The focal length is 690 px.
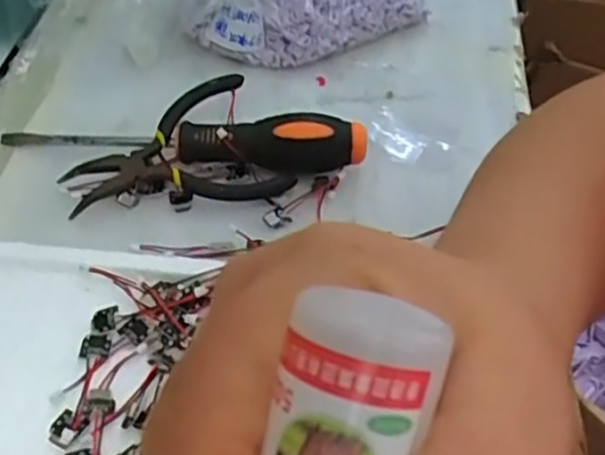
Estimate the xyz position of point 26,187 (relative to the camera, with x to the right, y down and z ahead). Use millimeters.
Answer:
(-149, -21, 371)

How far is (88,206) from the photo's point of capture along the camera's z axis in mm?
364

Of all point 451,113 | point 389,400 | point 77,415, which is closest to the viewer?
point 389,400

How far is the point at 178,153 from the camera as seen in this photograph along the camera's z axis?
382mm

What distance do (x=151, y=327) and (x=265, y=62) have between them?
0.712 feet

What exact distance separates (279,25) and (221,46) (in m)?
0.040

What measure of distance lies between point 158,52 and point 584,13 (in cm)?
80.4

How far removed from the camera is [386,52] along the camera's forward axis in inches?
18.50

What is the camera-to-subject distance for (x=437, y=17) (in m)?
0.498

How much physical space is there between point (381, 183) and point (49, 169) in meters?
0.184

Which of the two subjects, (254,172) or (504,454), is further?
(254,172)

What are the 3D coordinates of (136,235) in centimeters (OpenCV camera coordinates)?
(-8.7, 0.4, 36.1)

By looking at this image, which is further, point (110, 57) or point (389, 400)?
point (110, 57)

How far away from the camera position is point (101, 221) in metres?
0.362

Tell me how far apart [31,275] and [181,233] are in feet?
0.257

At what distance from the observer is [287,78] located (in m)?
0.443

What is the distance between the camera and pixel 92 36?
0.429m

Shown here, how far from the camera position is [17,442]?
0.873 feet

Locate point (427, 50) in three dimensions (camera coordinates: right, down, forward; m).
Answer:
(0.086, -0.122, 0.480)

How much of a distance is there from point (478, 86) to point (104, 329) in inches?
11.57

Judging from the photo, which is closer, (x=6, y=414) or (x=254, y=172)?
(x=6, y=414)

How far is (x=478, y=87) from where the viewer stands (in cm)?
46.2

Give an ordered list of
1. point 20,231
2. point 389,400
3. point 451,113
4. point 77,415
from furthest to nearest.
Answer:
1. point 451,113
2. point 20,231
3. point 77,415
4. point 389,400
